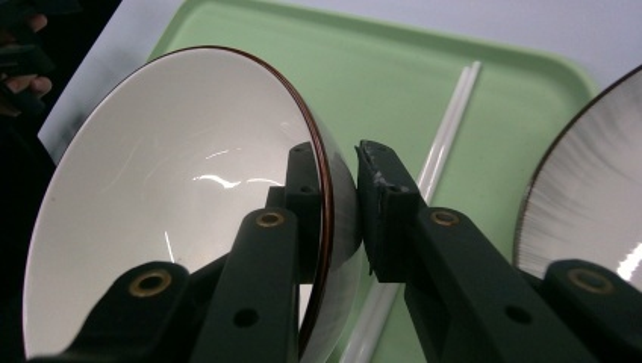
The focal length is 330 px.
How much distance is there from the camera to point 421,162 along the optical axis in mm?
170

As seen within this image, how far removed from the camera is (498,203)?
0.477ft

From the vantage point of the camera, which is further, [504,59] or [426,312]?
[504,59]

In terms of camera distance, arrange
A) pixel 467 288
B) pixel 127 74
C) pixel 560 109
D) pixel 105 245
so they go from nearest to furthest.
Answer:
pixel 467 288
pixel 560 109
pixel 105 245
pixel 127 74

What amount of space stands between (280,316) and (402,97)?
6.42 inches

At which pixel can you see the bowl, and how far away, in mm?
(167,189), 179 mm

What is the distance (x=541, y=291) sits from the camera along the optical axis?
0.205 feet

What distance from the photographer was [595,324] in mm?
51

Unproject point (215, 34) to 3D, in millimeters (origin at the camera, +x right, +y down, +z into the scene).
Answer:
(-100, -141, 314)

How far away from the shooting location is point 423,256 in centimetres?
7.1

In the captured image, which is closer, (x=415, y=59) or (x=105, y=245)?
(x=105, y=245)

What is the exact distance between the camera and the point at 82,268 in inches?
6.16

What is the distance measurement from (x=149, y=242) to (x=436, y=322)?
16.1 centimetres

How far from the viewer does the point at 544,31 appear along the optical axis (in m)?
0.162

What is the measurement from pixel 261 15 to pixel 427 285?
0.279 meters

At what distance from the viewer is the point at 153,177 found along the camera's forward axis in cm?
17.6

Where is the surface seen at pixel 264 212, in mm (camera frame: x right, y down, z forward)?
(-13, 7, 77)
